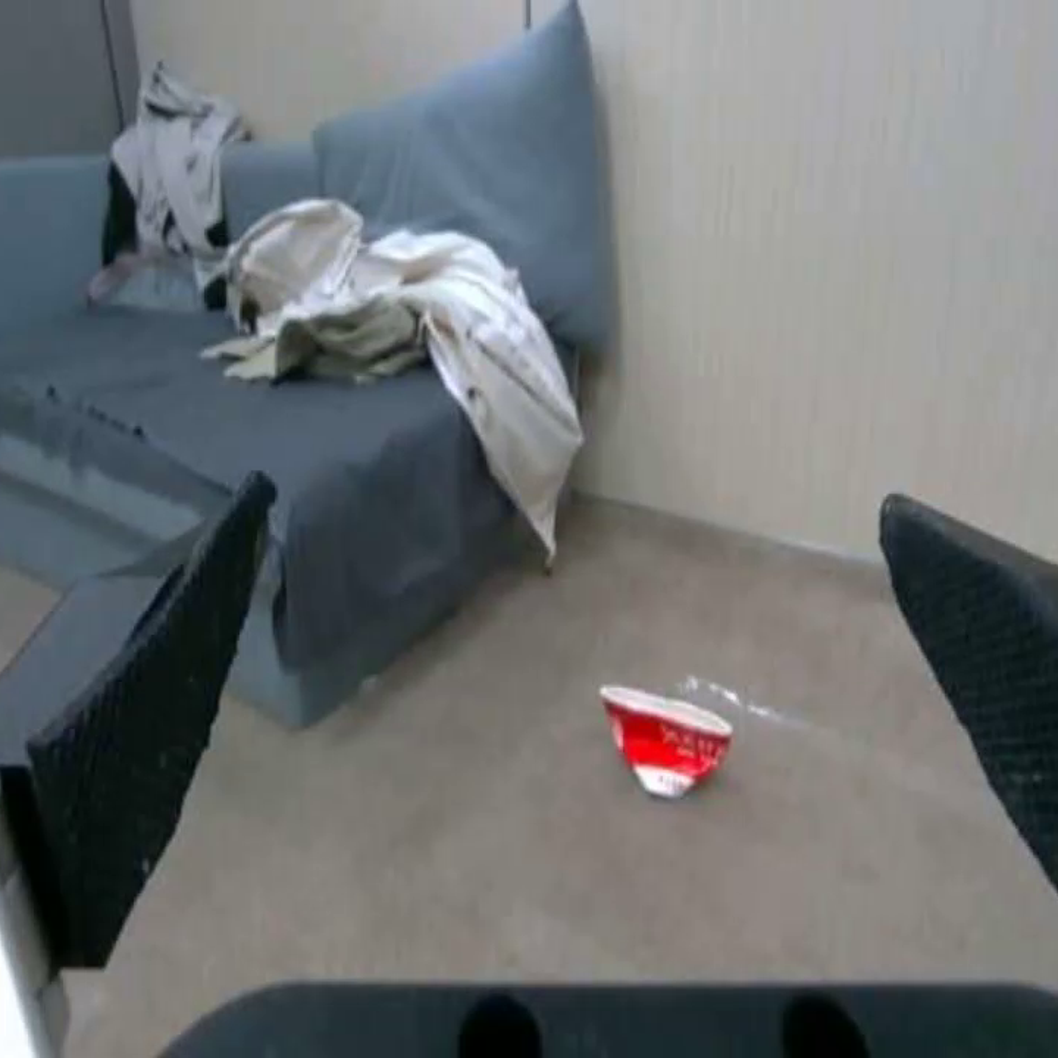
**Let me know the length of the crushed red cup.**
about 5.0 inches

